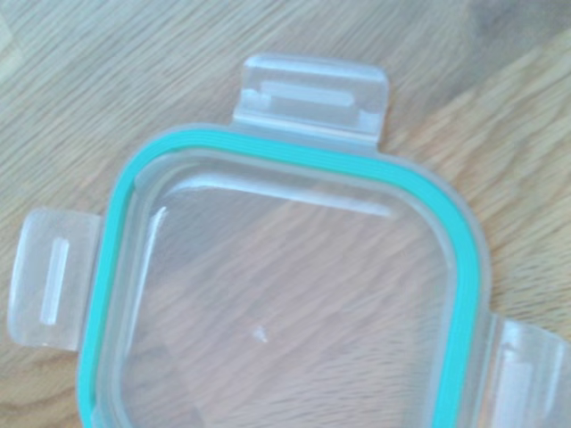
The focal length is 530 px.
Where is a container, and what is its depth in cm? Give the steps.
Position in the image: (278, 274)
Opposite edges: (20, 241), (484, 241)
Span in pixels = 484 − 20 = 464 px
Physical span ≈ 16.8 cm
Distance = focal length × physical span / span in pixels = 530 × 16.8 / 464 = 19.2 cm
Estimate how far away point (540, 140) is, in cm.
15.8
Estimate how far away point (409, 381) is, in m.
0.165
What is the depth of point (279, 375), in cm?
17.7
